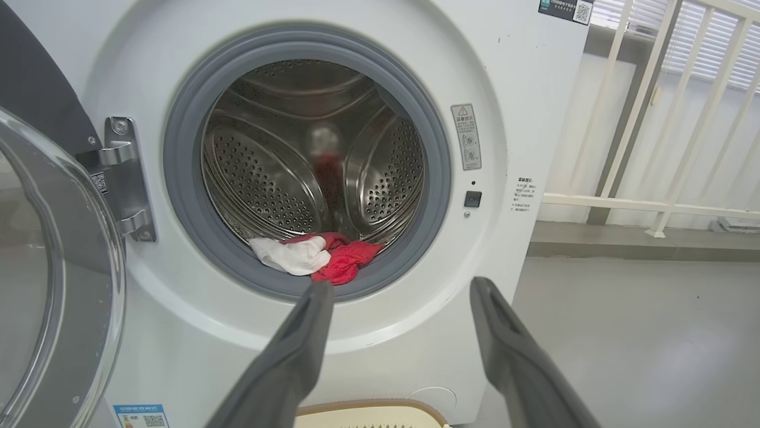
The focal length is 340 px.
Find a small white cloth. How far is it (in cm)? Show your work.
Pixel: (297, 258)
Edges: (257, 257), (330, 255)
Size in pixels = √((330 - 257)² + (257 - 255)²) = 73 px
Physical size ≈ 10.3 cm
Depth = focal length × physical size / size in pixels = 340 × 10.3 / 73 = 48.0 cm
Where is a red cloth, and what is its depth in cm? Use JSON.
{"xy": [351, 252], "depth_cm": 52.5}
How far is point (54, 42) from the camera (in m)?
0.287
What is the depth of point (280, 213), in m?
0.790
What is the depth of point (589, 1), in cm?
36.9
